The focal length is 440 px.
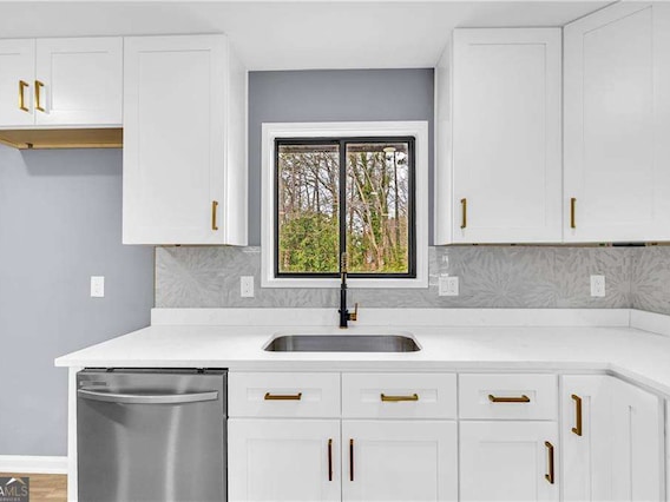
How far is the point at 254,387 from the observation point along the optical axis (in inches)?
62.2

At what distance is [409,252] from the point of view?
240 centimetres

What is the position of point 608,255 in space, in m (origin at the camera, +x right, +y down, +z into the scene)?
(1.40, 0.02, 2.24)

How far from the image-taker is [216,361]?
1.58 meters

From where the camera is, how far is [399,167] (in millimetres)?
2429

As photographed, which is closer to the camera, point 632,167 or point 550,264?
point 632,167

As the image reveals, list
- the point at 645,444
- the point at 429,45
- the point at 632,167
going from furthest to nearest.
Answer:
the point at 429,45, the point at 632,167, the point at 645,444

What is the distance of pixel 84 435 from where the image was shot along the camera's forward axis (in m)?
1.58

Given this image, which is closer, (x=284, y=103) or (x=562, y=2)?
(x=562, y=2)

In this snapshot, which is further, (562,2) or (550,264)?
(550,264)

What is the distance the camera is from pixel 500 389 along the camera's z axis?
1.56 meters

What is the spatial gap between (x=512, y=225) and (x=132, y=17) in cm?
186

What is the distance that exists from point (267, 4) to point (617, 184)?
1578 millimetres

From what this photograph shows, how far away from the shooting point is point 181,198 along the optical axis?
1960 millimetres

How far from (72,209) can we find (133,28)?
3.39 feet

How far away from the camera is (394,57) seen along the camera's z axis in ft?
7.12

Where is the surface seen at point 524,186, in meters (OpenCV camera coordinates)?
(0.83, -0.28, 1.93)

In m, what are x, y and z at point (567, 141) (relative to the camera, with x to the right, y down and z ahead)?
(1.01, -0.47, 1.90)

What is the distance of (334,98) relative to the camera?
2316mm

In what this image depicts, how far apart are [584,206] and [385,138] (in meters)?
1.04

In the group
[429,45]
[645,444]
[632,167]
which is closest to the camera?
[645,444]

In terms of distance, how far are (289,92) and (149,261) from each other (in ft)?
3.88

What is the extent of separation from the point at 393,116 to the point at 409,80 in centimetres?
20
